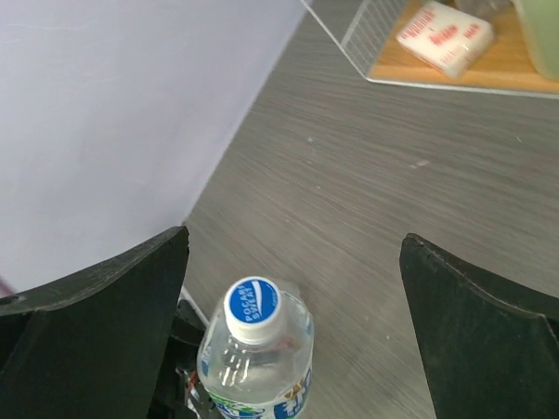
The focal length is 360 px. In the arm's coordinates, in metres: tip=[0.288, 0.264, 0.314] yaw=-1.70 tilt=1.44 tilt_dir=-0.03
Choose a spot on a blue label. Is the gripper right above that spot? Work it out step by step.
Blue label: at (254, 298)
Where the gripper would land: (486, 335)
Error right in the picture ≈ -0.045 m
Error up in the picture ≈ -0.012 m, ignoring height (the point only appears above the landing spot because of the viewpoint)
Picture right, in the arm's axes = (cos(yaw), sin(yaw)) = (cos(-1.70), sin(-1.70)) = (-0.129, -0.992)
Picture up, in the arm's axes = (-sin(yaw), cos(yaw)) = (0.992, -0.129)
Move = error right * picture right + error up * picture up = -0.045 * (-0.129, -0.992) + (-0.012) * (0.992, -0.129) = (-0.006, 0.046) m
Target = tip + move = (0.288, 0.264) + (-0.006, 0.046) = (0.282, 0.310) m
Length of the move = sqrt((-0.006)^2 + 0.046^2) = 0.046 m
Lined up (within 0.02 m)? 0.046 >= 0.02, so no
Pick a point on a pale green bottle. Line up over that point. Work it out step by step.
Pale green bottle: at (550, 0)
Where the gripper would land: (486, 335)
Error right in the picture ≈ 0.141 m
Error up in the picture ≈ 0.232 m
Picture right, in the arm's axes = (cos(yaw), sin(yaw)) = (cos(-1.70), sin(-1.70)) = (-0.129, -0.992)
Picture up, in the arm's axes = (-sin(yaw), cos(yaw)) = (0.992, -0.129)
Move = error right * picture right + error up * picture up = 0.141 * (-0.129, -0.992) + 0.232 * (0.992, -0.129) = (0.212, -0.170) m
Target = tip + move = (0.288, 0.264) + (0.212, -0.170) = (0.500, 0.094) m
Length of the move = sqrt(0.212^2 + (-0.170)^2) = 0.272 m
Lined up before moving (within 0.02 m)? 0.272 >= 0.02, so no
